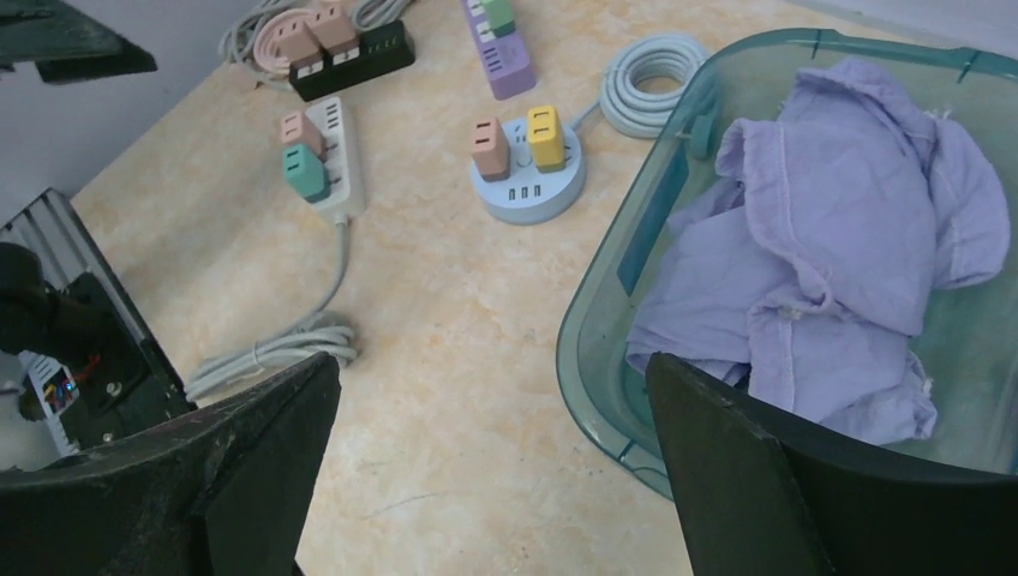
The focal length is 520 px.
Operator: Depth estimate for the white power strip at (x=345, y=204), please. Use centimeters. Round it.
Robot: approximately 54 centimeters
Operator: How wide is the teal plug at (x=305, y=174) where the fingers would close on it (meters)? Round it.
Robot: approximately 0.04 meters
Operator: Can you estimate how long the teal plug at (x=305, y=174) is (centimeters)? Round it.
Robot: approximately 6 centimeters
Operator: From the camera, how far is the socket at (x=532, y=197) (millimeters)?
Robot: approximately 474 millimeters
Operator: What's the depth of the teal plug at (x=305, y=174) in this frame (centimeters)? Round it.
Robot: approximately 51 centimeters
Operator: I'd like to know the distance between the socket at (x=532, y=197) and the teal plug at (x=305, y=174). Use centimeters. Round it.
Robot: approximately 22 centimeters
